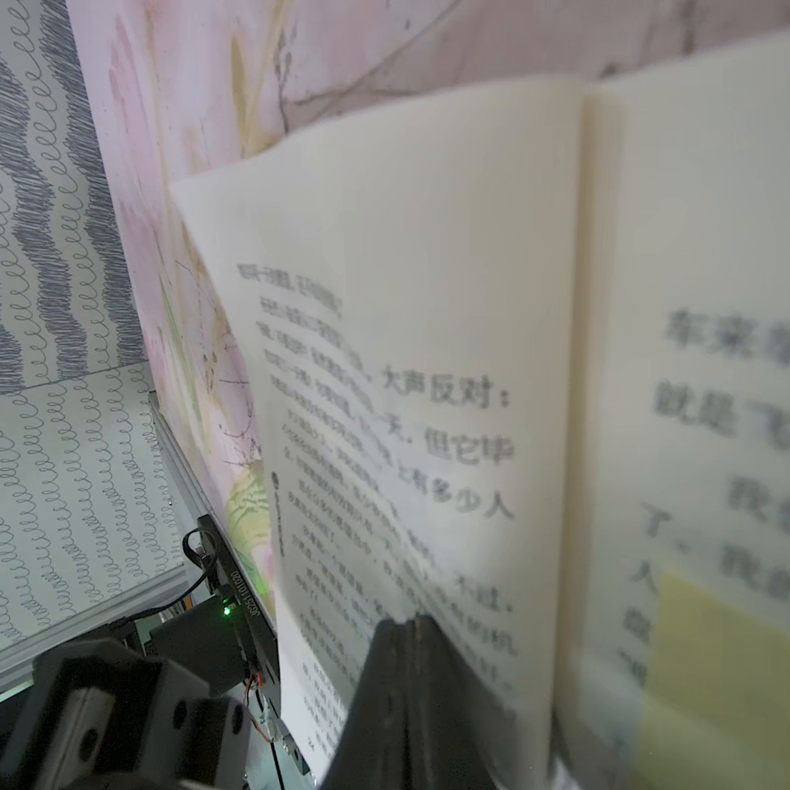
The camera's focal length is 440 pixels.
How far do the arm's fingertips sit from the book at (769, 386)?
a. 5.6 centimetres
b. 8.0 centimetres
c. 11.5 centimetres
b
